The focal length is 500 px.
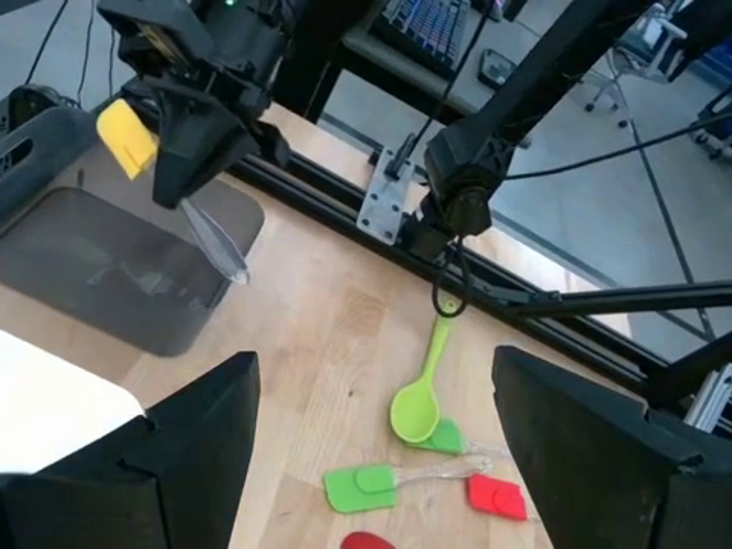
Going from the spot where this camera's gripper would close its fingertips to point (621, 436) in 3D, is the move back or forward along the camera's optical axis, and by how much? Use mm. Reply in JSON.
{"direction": "back", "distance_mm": 41}

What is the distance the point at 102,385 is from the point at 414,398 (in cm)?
27.5

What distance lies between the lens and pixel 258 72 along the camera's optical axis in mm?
322

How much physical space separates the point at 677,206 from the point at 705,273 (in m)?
0.72

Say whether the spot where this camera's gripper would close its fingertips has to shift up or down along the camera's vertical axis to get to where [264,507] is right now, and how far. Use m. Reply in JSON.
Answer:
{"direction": "down", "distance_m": 0.147}

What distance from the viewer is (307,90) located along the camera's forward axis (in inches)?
33.49

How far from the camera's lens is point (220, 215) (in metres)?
0.44

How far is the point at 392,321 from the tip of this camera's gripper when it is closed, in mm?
416

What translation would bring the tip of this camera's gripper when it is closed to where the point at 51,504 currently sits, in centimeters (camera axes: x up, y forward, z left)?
(0.1, -7.1, 2.7)

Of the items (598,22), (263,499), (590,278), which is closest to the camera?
(263,499)

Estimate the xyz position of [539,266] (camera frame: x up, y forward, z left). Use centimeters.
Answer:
(1.2, 72.4, -24.4)

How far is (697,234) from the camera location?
349.2 centimetres

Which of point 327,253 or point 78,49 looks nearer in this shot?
point 327,253

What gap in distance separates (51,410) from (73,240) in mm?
202

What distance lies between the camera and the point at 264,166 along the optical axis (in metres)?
0.56

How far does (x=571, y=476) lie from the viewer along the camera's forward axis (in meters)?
0.08

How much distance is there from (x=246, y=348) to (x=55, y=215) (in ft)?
0.67

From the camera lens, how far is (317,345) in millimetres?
458

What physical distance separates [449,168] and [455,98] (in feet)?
1.18

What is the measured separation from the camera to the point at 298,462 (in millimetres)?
381

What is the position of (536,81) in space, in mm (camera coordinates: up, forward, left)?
(171, 451, -150)

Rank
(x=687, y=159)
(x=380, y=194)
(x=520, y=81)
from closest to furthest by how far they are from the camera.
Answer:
1. (x=520, y=81)
2. (x=380, y=194)
3. (x=687, y=159)

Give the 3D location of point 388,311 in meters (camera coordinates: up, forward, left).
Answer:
(-0.040, 0.529, -0.022)

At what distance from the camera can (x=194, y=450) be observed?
68 mm

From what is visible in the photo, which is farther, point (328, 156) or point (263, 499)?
point (328, 156)

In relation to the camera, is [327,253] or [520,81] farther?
[327,253]

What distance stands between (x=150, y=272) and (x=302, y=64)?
21.26 inches
